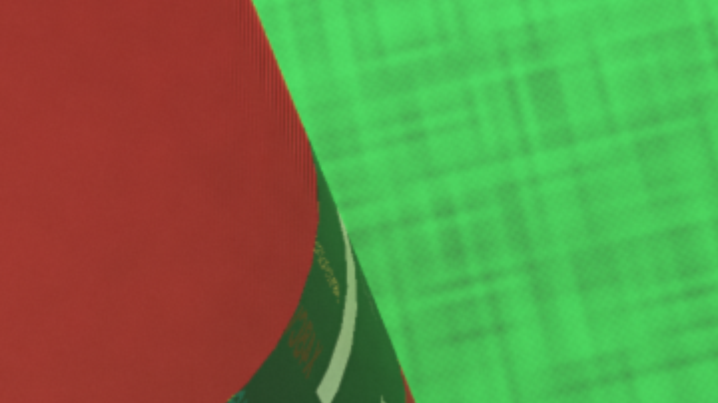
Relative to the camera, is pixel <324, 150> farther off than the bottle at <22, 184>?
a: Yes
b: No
a: Yes
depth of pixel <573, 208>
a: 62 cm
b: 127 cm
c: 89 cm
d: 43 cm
a: 62 cm
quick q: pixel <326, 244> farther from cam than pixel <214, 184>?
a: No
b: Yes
b: Yes
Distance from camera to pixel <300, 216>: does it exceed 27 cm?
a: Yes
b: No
a: Yes
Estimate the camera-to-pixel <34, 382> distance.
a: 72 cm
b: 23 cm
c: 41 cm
c: 41 cm
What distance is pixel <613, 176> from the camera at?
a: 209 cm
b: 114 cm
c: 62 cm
c: 62 cm
